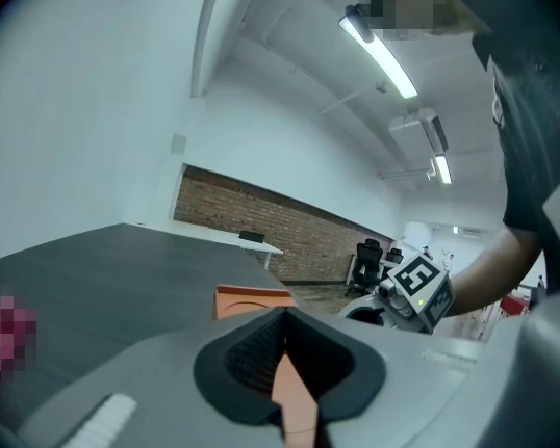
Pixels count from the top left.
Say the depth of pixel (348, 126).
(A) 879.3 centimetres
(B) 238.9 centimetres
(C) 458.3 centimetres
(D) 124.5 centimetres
B
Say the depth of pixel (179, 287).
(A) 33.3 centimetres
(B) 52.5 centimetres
A
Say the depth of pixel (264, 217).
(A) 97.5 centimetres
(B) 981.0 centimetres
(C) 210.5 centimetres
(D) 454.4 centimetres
C
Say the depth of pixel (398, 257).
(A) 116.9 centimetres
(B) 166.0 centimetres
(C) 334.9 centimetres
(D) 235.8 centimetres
C
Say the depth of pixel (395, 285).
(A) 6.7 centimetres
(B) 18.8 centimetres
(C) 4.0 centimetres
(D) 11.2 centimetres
B
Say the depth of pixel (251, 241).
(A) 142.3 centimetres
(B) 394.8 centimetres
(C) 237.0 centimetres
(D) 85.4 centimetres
A
